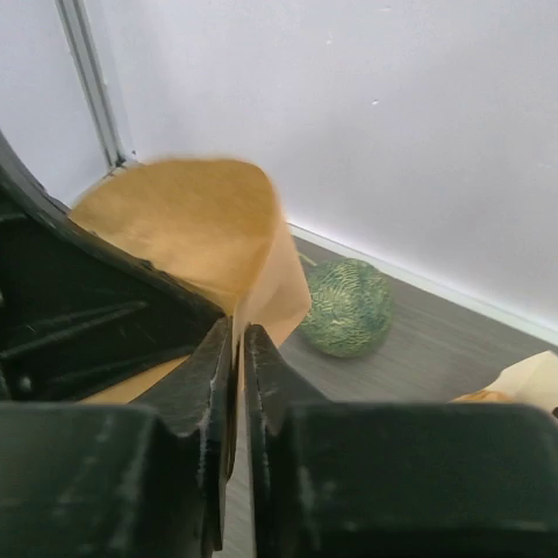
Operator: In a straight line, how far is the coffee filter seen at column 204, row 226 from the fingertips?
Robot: approx. 4.0 centimeters
